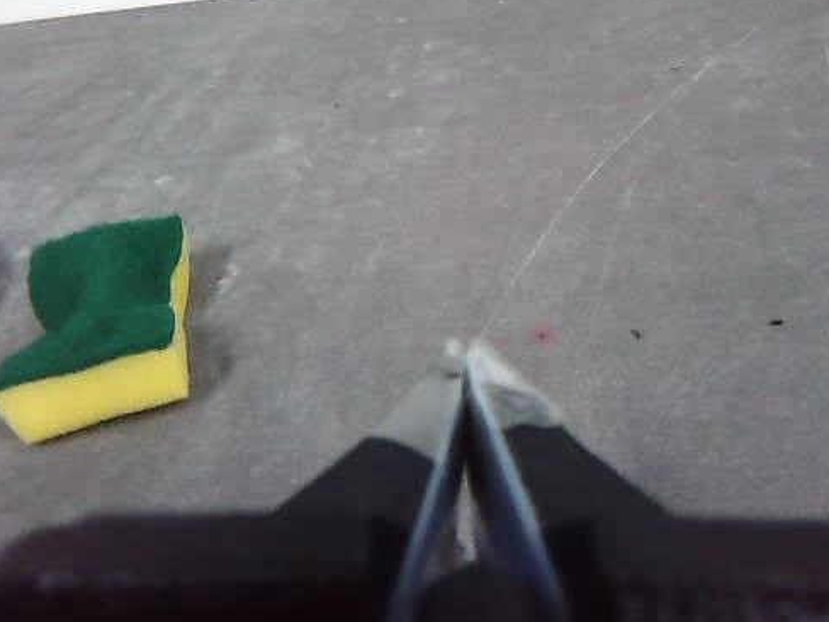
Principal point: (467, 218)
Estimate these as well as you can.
Determine where the sponge lies with respect to the gripper's fingertips, reporting x, y, z in metres with camera axes x forward, y right, z up.
(0.184, -0.148, -0.003)
